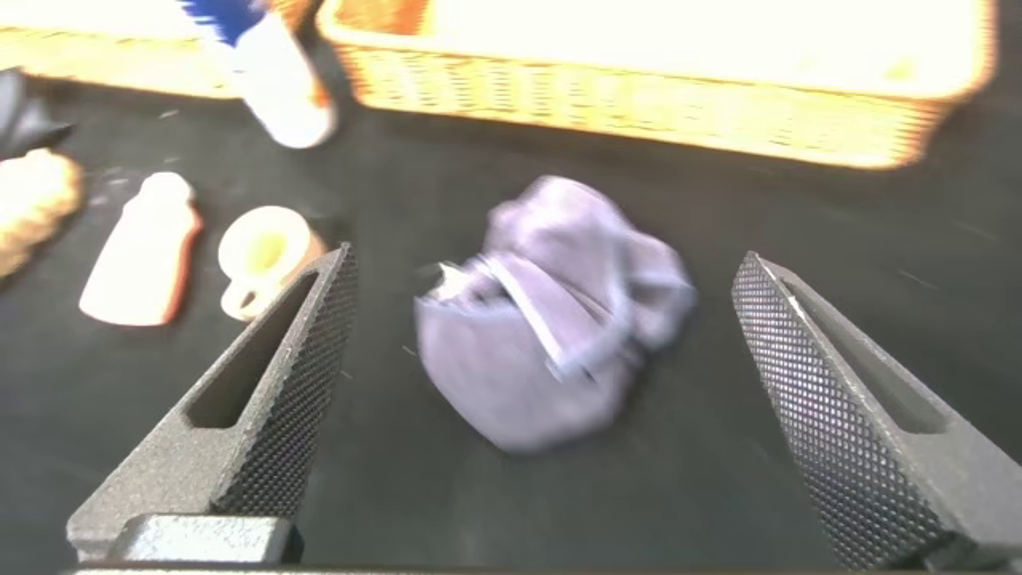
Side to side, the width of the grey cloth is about 0.14 m.
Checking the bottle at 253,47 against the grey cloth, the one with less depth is the grey cloth.
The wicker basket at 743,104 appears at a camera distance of 0.31 m.
